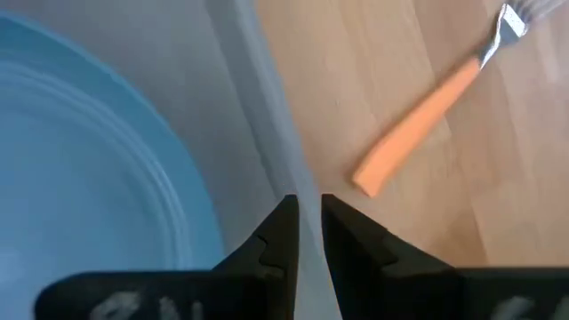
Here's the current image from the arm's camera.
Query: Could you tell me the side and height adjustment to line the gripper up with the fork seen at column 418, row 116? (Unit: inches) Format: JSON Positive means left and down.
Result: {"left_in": -3.1, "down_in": -0.6}
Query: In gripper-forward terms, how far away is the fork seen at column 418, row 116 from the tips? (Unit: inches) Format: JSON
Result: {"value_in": 3.5}
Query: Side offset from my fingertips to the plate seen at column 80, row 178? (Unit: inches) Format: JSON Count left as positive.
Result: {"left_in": 5.0}
